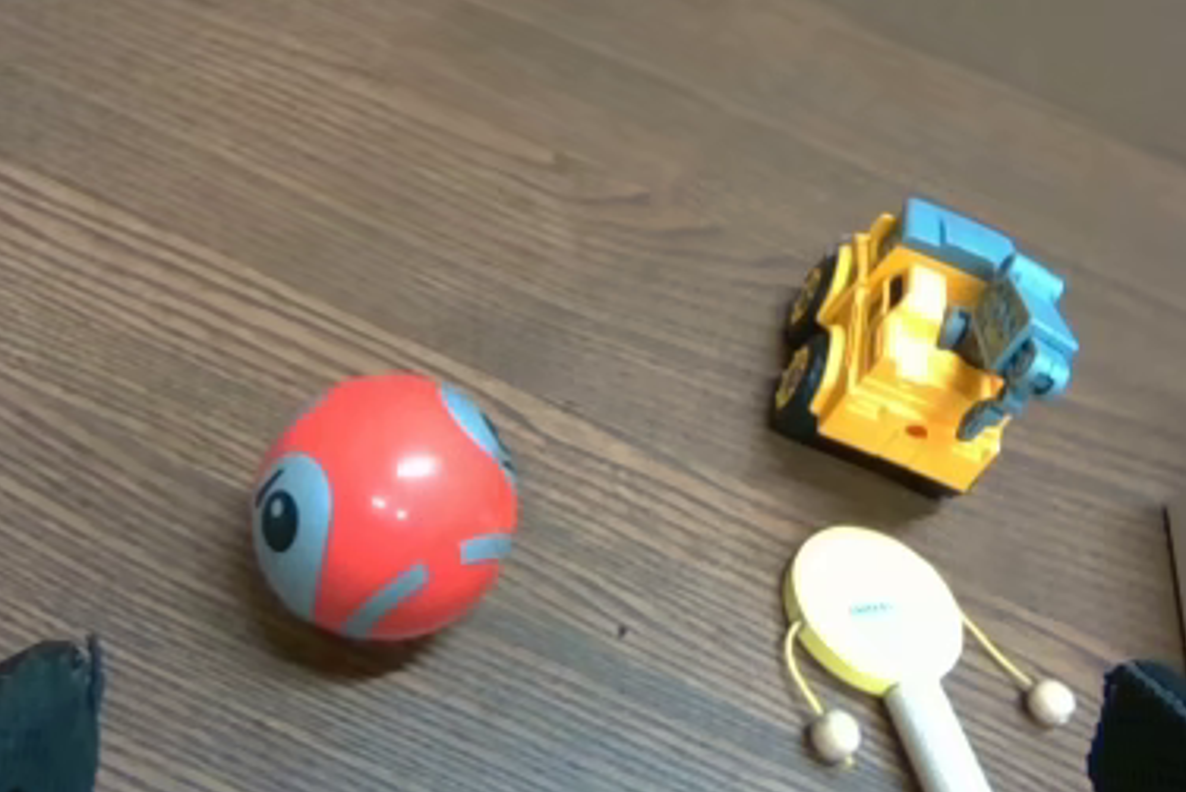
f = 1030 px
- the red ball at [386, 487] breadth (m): 0.055
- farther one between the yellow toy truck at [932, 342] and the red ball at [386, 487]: yellow toy truck
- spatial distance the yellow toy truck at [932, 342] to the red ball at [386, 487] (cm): 16.6
